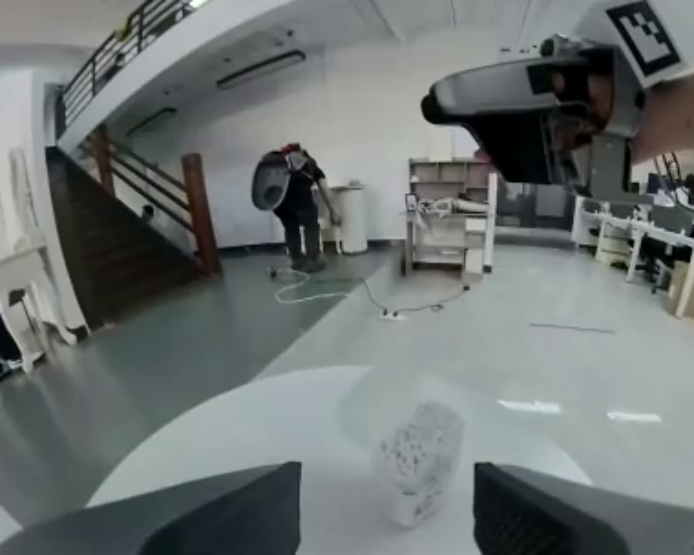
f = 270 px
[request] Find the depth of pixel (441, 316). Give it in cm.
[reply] Looks like 211.0 centimetres.
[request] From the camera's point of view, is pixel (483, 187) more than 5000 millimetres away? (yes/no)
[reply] no
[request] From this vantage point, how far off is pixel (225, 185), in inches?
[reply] About 157.6 inches from the camera.
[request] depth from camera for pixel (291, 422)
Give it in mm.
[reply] Approximately 292 millimetres.
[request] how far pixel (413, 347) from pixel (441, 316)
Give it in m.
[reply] My estimate is 0.510 metres.
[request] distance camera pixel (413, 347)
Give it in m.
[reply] I'd say 1.741 metres.
